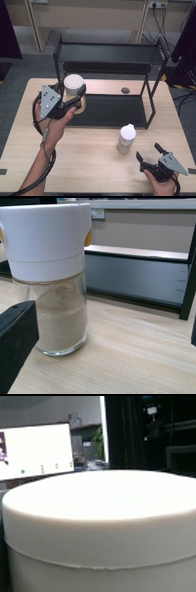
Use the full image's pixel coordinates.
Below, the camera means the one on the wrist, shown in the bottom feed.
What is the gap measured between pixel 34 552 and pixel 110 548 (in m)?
0.018

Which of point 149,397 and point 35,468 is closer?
point 149,397

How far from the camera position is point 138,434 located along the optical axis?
1347 millimetres

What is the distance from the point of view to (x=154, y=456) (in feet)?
4.474

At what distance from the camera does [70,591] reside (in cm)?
6.6

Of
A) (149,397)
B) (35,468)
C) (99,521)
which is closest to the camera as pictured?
(99,521)

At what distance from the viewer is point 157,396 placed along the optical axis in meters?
1.291

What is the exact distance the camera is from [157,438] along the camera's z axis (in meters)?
1.333

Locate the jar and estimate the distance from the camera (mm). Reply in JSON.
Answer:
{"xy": [113, 531], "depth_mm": 61}

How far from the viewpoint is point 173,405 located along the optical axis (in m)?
1.293

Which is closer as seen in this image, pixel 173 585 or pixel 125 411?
pixel 173 585

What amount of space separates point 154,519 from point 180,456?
1.261ft

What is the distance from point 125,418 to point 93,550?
134.7 centimetres

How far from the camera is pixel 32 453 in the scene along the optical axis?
1875 mm

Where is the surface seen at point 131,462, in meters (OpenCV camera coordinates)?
(0.149, -0.145, 1.386)

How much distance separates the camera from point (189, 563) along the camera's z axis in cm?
6.9

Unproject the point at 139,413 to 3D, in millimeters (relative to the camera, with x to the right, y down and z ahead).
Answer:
(181, -355, 1337)

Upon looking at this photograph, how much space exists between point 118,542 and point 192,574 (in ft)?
0.068
